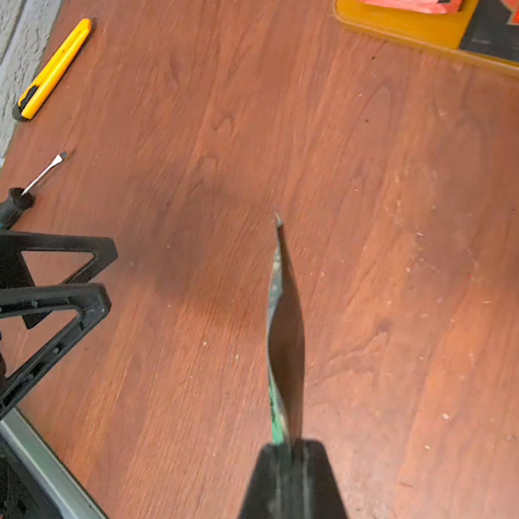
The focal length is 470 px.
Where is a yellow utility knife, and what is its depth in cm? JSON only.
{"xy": [36, 94], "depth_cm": 57.1}
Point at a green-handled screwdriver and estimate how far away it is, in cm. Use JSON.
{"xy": [13, 207], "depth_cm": 53.6}
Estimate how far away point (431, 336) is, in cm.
25.9
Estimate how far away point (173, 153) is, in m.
0.42
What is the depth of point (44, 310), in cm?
23.3
